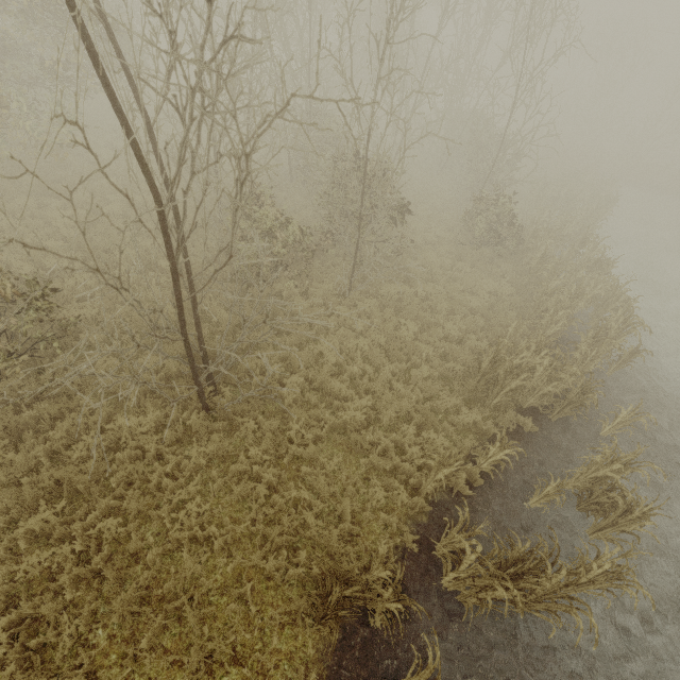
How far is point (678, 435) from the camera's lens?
957 centimetres

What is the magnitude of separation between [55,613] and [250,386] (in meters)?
4.73

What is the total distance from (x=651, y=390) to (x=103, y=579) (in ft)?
48.3

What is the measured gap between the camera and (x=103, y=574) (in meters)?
5.19

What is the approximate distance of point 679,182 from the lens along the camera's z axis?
1192 inches

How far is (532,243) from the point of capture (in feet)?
46.6

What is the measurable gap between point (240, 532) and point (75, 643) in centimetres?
241

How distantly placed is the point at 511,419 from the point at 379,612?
5.30 metres

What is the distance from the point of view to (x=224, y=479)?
6.37 m

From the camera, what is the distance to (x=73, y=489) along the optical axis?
19.4 ft

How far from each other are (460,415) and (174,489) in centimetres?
619

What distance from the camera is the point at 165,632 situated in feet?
16.0

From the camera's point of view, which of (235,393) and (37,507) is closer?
(37,507)

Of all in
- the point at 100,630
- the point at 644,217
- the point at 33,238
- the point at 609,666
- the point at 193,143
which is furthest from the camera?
the point at 644,217

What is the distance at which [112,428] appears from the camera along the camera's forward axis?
688 centimetres

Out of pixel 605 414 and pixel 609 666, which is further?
pixel 605 414

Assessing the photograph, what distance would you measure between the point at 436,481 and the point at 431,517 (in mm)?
859

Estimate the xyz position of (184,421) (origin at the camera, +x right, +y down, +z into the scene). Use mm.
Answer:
(-3314, 1730, 7238)

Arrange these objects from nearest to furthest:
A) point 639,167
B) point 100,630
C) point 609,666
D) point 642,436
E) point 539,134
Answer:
point 100,630, point 609,666, point 642,436, point 639,167, point 539,134

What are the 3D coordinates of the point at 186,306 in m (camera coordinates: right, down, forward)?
(-4.09, -0.89, 9.05)

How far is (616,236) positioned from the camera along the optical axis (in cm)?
2081

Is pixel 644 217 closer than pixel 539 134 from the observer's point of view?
Yes

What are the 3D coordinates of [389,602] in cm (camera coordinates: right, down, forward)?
(75, 399, 516)
